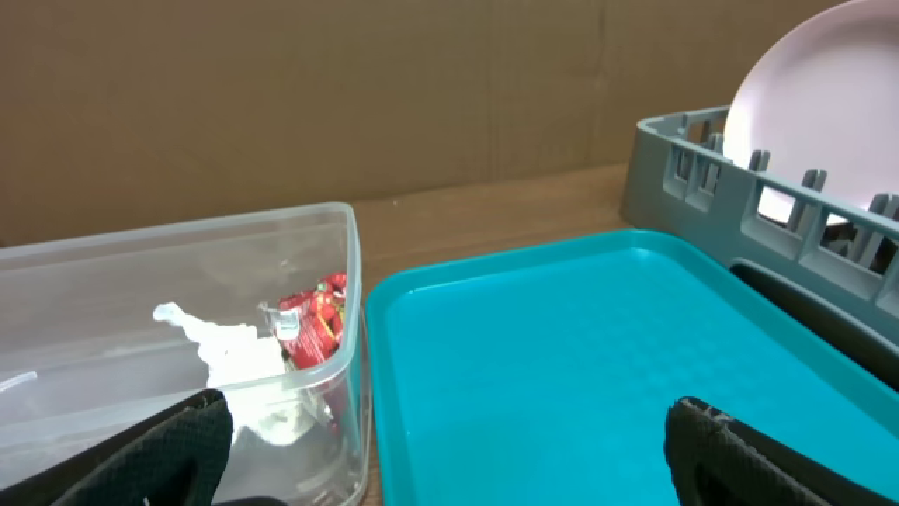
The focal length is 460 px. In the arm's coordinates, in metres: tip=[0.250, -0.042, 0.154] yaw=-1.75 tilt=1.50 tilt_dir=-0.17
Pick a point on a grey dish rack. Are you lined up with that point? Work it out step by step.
Grey dish rack: pixel (691, 194)
Where the gripper would land, going straight down: below the image
Gap right in the image ≈ 0.214 m
Gap up in the image ≈ 0.322 m
Image right, in the arm's axes = (cos(yaw), sin(yaw)) = (cos(-1.75), sin(-1.75)) = (-0.178, -0.984)
Image up, in the arm's axes = (-sin(yaw), cos(yaw)) = (0.984, -0.178)
Move = gap right × image right + gap up × image up = 0.214 × (-0.178, -0.984) + 0.322 × (0.984, -0.178) = (0.279, -0.268) m
New position = tip + move = (0.250, -0.042) + (0.279, -0.268) = (0.529, -0.310) m
Length of the move = √(0.279² + (-0.268)²) = 0.387 m
Lined up (within 0.02 m)? 0.387 ≥ 0.02, so no
